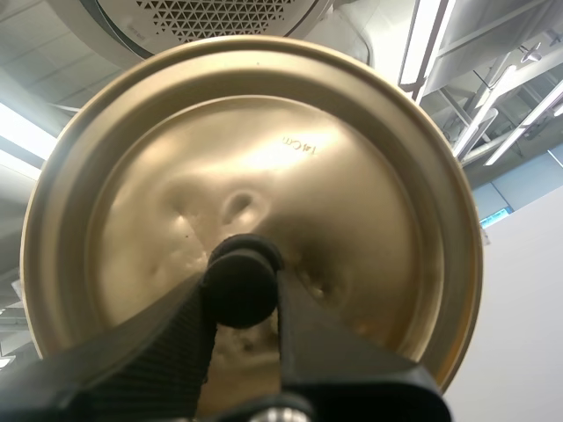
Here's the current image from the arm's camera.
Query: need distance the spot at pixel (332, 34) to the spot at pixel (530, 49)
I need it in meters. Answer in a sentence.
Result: The distance from the spot at pixel (332, 34) to the spot at pixel (530, 49) is 1.146 m.
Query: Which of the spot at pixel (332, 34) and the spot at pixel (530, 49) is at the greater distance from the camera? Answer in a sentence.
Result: Between the spot at pixel (332, 34) and the spot at pixel (530, 49), the one lying at greater depth is the spot at pixel (530, 49).
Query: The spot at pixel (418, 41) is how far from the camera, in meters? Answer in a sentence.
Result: The camera depth at the spot at pixel (418, 41) is 0.934 m.
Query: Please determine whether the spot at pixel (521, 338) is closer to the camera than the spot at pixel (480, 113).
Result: Yes.
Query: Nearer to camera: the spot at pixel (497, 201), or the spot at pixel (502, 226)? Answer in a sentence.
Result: Between the spot at pixel (497, 201) and the spot at pixel (502, 226), the one that comes first in depth is the spot at pixel (502, 226).
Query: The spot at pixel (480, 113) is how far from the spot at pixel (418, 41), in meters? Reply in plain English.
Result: Straight-line distance, the spot at pixel (418, 41) to the spot at pixel (480, 113): 0.927 m.
